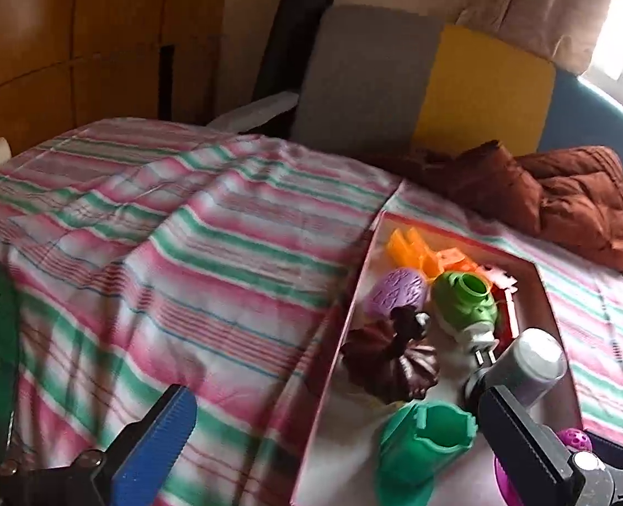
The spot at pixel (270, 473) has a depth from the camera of 0.156 metres.
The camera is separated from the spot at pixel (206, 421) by 0.181 metres.
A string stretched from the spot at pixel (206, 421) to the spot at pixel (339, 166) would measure 0.430 metres.
